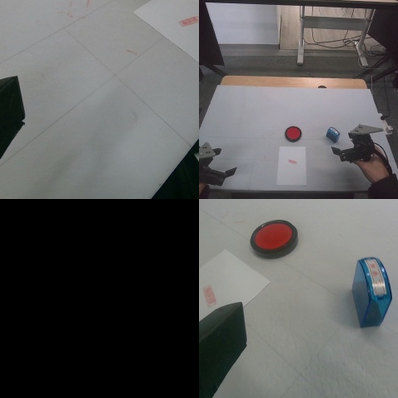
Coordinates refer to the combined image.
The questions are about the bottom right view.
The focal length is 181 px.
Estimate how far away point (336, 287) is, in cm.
21.8
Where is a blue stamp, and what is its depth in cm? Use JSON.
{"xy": [371, 290], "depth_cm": 14.9}
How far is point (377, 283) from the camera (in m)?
0.150
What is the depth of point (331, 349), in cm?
18.1
